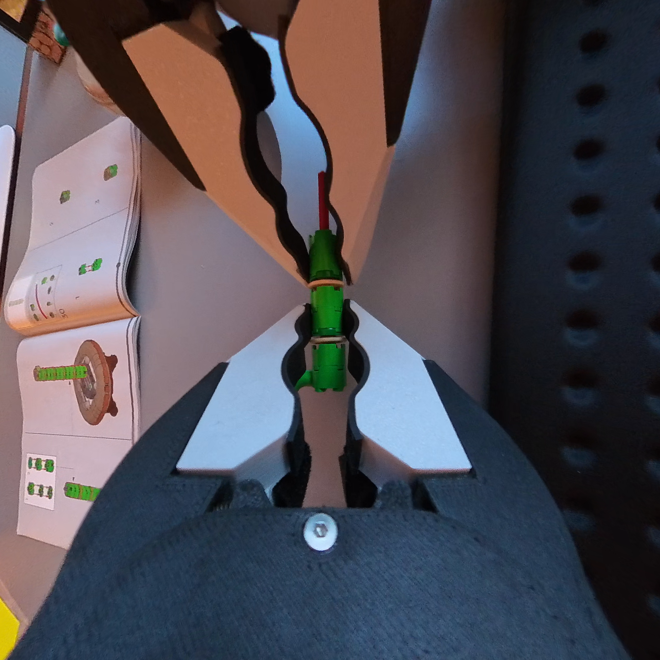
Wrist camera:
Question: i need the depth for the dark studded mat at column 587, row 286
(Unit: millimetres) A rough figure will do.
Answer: 108 millimetres

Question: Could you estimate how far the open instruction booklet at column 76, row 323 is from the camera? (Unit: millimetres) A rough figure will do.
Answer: 261 millimetres

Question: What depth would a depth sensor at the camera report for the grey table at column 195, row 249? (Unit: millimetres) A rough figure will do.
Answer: 218 millimetres

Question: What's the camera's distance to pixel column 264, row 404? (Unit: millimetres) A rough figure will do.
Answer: 80 millimetres

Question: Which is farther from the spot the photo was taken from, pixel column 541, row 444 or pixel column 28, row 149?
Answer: pixel column 28, row 149

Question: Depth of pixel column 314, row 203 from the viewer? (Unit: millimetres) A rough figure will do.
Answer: 181 millimetres

